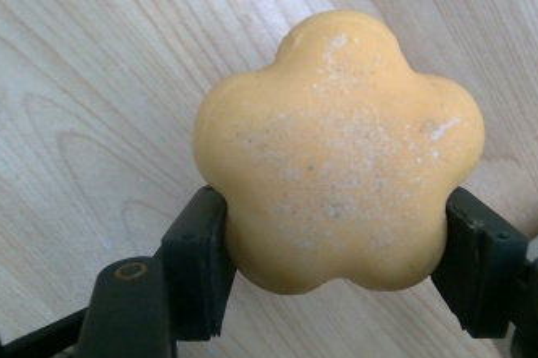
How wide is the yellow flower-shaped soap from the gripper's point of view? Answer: That'd be about 6 cm.
